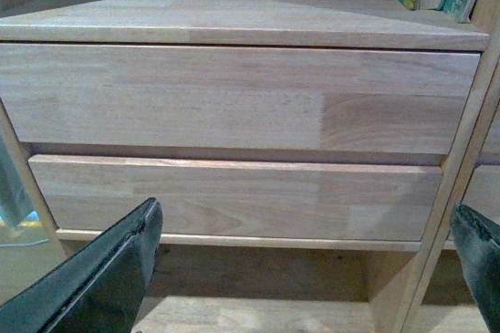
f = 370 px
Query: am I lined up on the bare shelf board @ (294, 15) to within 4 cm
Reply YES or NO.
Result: YES
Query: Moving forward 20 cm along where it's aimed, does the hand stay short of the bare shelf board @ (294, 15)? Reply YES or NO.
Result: YES
